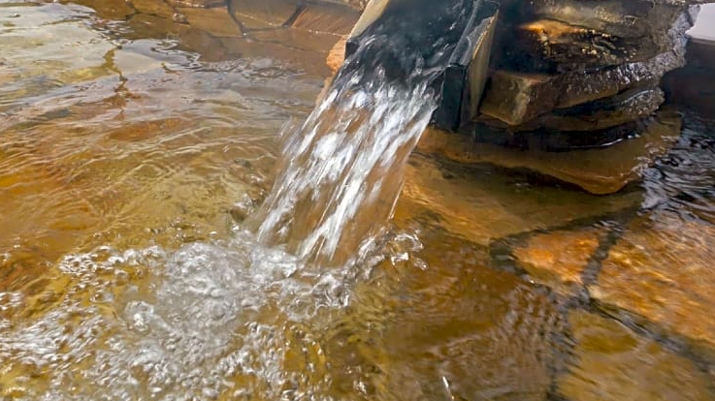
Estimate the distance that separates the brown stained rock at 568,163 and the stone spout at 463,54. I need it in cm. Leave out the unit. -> 35.4
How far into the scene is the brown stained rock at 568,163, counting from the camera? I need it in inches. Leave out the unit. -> 54.9
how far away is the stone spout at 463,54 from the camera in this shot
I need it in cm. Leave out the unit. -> 129.5
